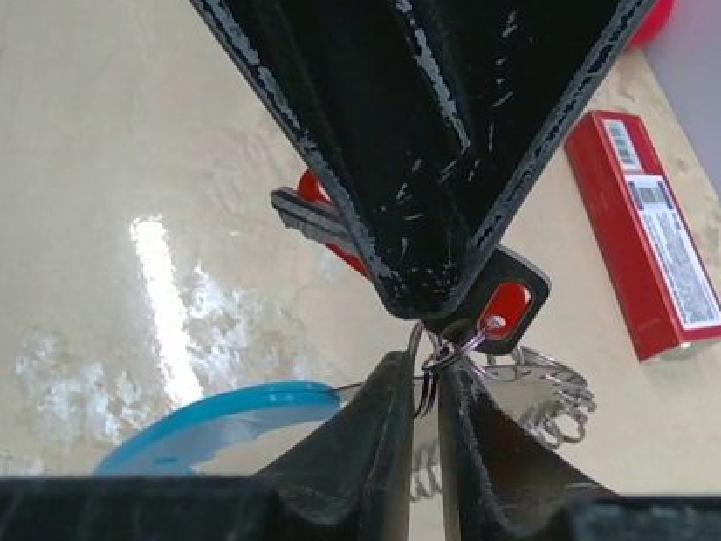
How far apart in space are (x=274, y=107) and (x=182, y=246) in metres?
0.32

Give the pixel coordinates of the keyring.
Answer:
(425,356)

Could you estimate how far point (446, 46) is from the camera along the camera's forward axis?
91mm

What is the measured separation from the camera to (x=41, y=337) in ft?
1.18

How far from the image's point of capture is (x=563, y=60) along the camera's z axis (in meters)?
0.09

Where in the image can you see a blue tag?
(224, 421)

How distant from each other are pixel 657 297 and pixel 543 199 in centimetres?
11.0

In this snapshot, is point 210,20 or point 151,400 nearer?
point 210,20

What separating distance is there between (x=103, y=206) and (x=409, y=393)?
0.32 meters

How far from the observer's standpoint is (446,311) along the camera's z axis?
0.12 metres

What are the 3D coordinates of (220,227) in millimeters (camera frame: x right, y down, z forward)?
(-81, -25, 415)

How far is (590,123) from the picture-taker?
498mm

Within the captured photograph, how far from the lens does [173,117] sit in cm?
43.9

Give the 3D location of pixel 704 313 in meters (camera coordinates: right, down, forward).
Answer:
(0.231, 0.029, 0.440)

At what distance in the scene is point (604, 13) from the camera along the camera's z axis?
0.271ft

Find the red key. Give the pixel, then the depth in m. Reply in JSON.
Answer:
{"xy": [503, 311], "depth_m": 0.126}

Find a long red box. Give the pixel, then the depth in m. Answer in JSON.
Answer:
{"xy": [646, 229], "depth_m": 0.460}

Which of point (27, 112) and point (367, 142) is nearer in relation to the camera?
point (367, 142)

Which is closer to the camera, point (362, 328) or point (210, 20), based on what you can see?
point (210, 20)

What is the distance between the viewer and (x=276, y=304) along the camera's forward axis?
40.3 cm
